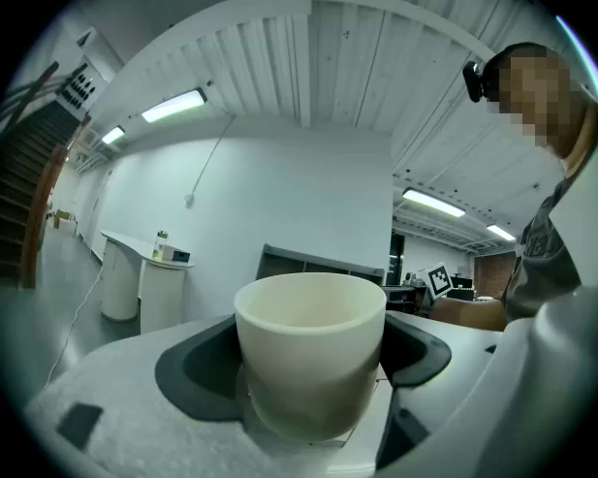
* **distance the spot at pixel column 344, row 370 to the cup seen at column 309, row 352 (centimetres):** 2
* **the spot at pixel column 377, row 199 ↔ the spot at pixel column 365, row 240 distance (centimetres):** 41
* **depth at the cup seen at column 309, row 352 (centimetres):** 5
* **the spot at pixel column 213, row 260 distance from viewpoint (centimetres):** 118
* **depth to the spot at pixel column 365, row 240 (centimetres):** 113
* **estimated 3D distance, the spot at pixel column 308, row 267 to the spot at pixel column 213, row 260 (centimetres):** 83
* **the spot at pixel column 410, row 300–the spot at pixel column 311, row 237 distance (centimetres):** 94
